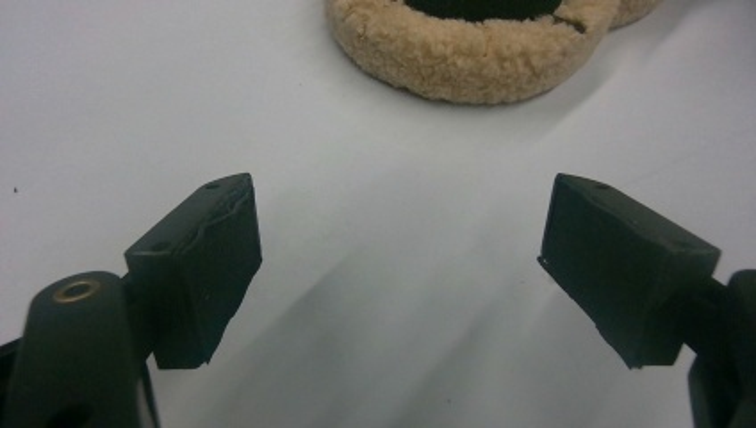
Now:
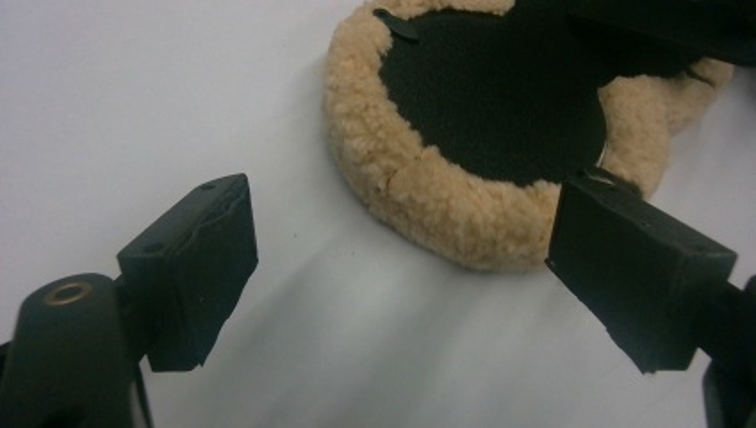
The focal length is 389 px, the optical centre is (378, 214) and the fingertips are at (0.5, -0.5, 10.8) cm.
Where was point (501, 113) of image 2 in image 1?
out of view
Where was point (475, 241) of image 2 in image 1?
[431, 62]
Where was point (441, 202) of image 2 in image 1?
[401, 30]
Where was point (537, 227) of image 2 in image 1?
[482, 48]
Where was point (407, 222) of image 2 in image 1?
[382, 59]
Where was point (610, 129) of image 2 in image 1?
out of view
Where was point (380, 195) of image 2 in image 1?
[361, 42]
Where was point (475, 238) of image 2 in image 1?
[431, 58]
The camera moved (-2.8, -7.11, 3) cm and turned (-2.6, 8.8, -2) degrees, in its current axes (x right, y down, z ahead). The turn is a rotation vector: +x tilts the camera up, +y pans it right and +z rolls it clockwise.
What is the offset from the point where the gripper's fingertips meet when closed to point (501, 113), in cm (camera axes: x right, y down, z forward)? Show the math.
Same point in image 1: out of view, so can't triangulate
Depth by eye ≈ 14.4 cm
Right of the camera = (x - centre x) * depth / focal length = (501 - 378) * 14.4 / 389 = 4.6 cm
Down from the camera = (y - centre y) * depth / focal length = (113 - 214) * 14.4 / 389 = -3.7 cm
Offset = (right, down, depth) - fingertips = (4.6, -3.7, 14.4) - (0.5, -0.5, 10.8) = (4.1, -3.2, 3.6) cm
Between the fingers? no
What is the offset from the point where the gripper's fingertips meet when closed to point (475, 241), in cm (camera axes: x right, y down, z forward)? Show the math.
Same point in image 1: (431, 62)
Lens distortion: small
Without the rotation = (431, 62) rotated by (2.6, -8.8, 2) degrees = (377, 44)
Parallax in y = 44 - 241 = -197 px
Pixels from centre = 44 - 214 = -170 px
Depth = (focal length * move down - pixels from centre * move ahead) / parallax = (389 * (-7.11) - (-170) * 3) / (-197) = (-2765.79 - (-510)) / (-197) = -2255.79 / (-197) = 11.5 cm
Right of the camera = (x - centre x) * depth / focal length = (475 - 378) * 11.5 / 389 = 2.9 cm
Down from the camera = (y - centre y) * depth / focal length = (241 - 214) * 11.5 / 389 = 0.8 cm
Offset = (right, down, depth) - fingertips = (2.9, 0.8, 11.5) - (0.5, -0.5, 10.8) = (2.4, 1.3, 0.7) cm
Between the fingers? maybe
